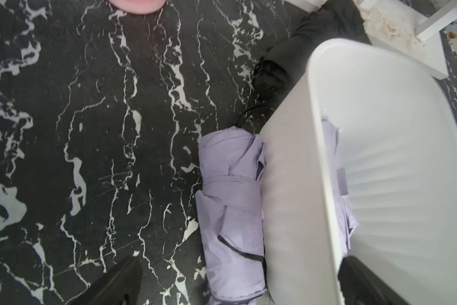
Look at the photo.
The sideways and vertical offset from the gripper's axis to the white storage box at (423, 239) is 7.4 inches right and 3.4 inches down.
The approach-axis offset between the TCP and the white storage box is 3.5 inches.
